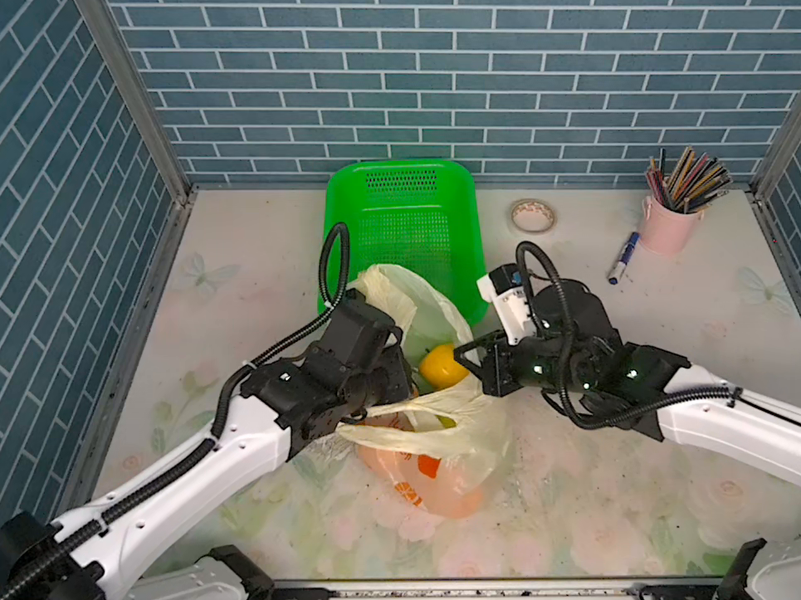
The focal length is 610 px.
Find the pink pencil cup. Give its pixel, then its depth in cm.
(666, 233), 109.9 cm
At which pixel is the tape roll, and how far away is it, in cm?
(534, 217), 118.5 cm
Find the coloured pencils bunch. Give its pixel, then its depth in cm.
(694, 180), 106.3 cm
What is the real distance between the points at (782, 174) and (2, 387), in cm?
134.7
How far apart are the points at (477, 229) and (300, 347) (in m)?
0.485
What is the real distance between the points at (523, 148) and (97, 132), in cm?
74.3
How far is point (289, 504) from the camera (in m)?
0.846
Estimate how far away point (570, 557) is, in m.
0.804
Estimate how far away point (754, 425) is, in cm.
51.4
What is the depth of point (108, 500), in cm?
45.1
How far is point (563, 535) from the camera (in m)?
0.824
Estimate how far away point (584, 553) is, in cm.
81.2
